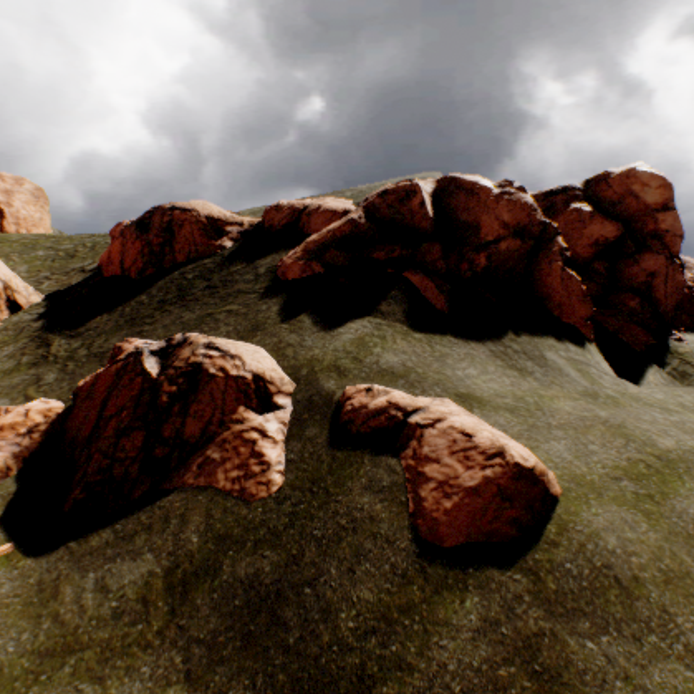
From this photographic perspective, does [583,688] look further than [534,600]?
No

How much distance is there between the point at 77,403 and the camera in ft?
46.7

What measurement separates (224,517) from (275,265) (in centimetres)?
1148

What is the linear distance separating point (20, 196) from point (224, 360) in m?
50.5

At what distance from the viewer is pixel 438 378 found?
13587 mm

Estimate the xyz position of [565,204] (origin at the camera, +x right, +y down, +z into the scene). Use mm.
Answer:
(11007, -7215, 26340)

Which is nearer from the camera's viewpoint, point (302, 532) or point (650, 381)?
point (302, 532)

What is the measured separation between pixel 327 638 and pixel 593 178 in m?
26.1

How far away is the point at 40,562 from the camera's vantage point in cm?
1054

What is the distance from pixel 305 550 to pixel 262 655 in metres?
1.75

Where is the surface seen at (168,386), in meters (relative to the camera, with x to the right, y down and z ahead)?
(-4.25, 0.92, 12.66)

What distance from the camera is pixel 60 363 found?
18.5 meters

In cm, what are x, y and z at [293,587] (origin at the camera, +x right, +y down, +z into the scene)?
(-87, 395, 896)

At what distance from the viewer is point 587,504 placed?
975 cm

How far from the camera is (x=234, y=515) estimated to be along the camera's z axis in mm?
10522

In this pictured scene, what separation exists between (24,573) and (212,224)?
17287 mm

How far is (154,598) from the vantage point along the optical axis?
9369mm

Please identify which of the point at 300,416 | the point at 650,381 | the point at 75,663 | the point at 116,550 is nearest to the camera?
the point at 75,663

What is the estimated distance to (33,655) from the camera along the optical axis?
28.7ft

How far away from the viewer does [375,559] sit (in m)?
9.08

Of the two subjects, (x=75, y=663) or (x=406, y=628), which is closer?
(x=406, y=628)

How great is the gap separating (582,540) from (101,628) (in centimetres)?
811

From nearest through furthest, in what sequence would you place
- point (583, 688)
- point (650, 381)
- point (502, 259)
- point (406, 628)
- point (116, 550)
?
point (583, 688), point (406, 628), point (116, 550), point (502, 259), point (650, 381)
